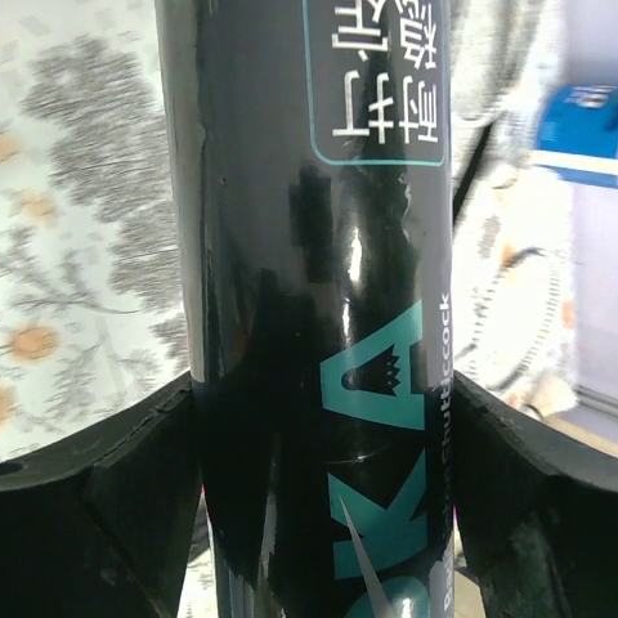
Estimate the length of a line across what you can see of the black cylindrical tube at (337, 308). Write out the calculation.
Real size ≈ 5.8 cm
Endpoints: (186, 310), (449, 307)
Apparent size = √((449 − 186)² + (310 − 307)²) = 263 px
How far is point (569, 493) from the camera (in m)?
0.066
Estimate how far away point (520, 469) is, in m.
0.082
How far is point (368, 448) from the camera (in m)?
0.102
